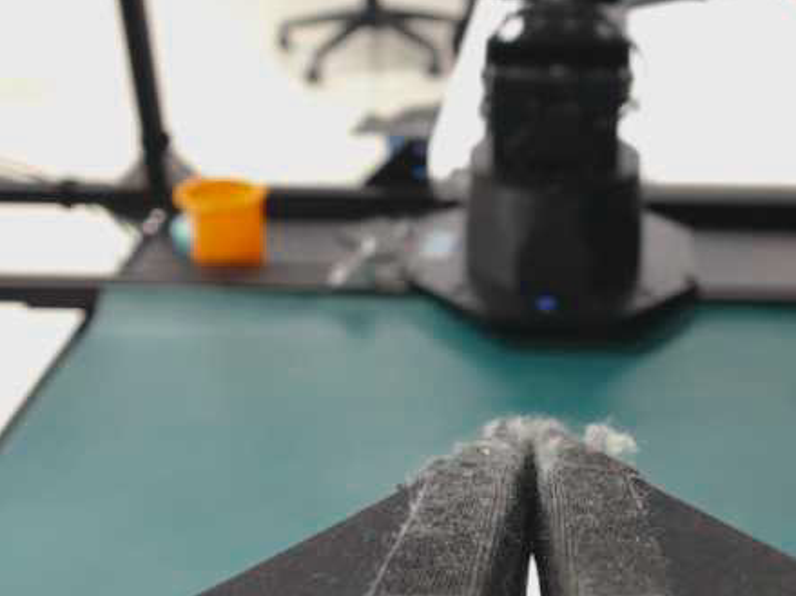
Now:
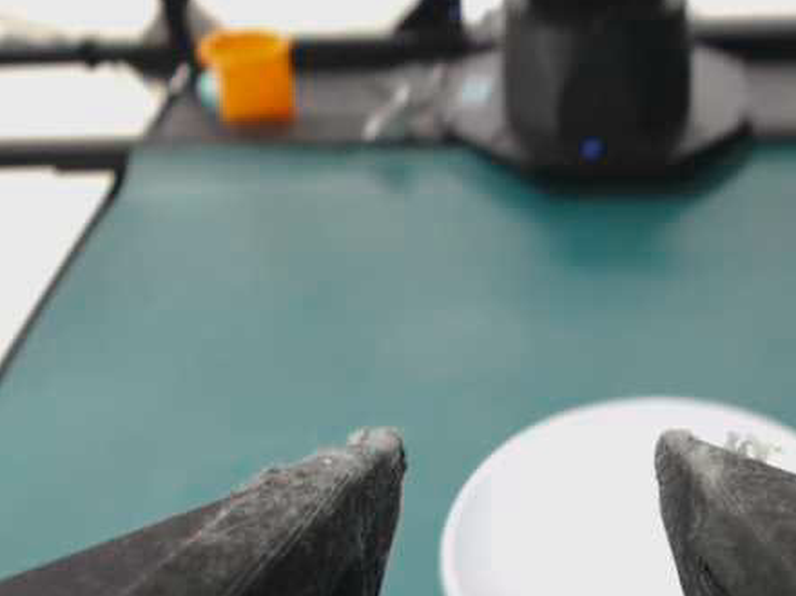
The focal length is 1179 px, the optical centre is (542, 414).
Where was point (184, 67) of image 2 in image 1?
[158, 212]
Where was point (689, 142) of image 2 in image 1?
[638, 301]
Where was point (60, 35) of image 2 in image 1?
[41, 176]
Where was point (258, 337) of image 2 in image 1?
[217, 473]
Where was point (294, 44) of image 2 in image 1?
[267, 194]
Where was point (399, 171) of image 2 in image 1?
[362, 317]
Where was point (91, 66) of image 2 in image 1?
[68, 207]
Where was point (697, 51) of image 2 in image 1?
[647, 216]
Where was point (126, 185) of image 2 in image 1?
[95, 321]
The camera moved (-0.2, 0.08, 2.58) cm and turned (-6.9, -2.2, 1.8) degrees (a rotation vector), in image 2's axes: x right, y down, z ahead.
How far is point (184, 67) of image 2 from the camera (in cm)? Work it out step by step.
Match in image 1: (158, 212)
Lens distortion: small
Without the rotation = (158, 212) rotated by (6.9, 2.2, -1.8) degrees = (189, 77)
Parallax in y = 77 - 67 = 10 px
Pixels from centre = 77 - 414 = -337 px
Depth = (focal length * move down - pixels from centre * move ahead) / parallax = (1179 * 0.08 - (-337) * 2.58) / 10 = (94.32 - (-869.46)) / 10 = 963.78 / 10 = 96.4 cm
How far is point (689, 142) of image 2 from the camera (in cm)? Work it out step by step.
Match in image 1: (638, 301)
Lens distortion: small
Without the rotation = (638, 301) rotated by (6.9, 2.2, -1.8) degrees = (680, 151)
Parallax in x = 680 - 689 = -9 px, too small to triangulate
Depth: about 76.3 cm
